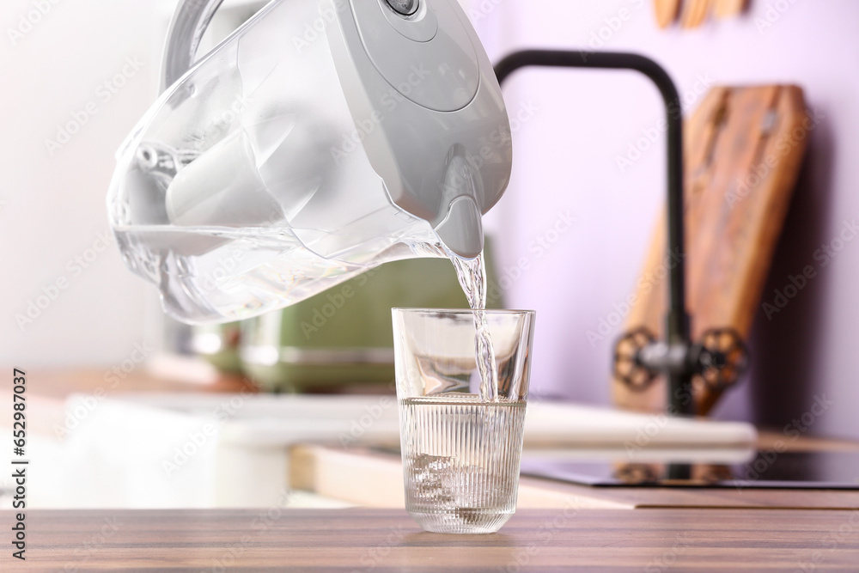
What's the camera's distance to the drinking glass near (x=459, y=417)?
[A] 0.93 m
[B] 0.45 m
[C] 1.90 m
A
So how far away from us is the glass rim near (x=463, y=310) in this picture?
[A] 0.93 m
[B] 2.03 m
A
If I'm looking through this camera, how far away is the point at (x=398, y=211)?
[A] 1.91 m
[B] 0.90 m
B
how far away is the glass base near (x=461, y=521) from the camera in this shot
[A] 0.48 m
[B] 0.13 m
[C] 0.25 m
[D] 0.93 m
D
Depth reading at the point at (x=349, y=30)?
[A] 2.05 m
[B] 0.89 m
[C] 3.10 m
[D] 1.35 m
B
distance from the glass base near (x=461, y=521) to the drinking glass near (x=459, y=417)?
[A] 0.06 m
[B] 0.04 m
A
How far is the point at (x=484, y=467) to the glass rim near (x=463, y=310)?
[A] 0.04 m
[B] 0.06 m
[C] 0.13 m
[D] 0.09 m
D
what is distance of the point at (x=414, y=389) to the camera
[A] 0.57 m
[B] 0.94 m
B
